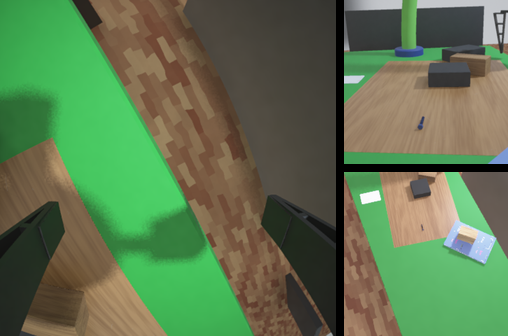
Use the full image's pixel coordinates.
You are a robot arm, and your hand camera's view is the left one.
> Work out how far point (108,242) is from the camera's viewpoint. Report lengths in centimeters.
About 12.8 cm from the camera.
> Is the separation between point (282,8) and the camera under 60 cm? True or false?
True
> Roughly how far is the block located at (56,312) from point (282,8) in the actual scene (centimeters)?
Looks like 50.0 cm.
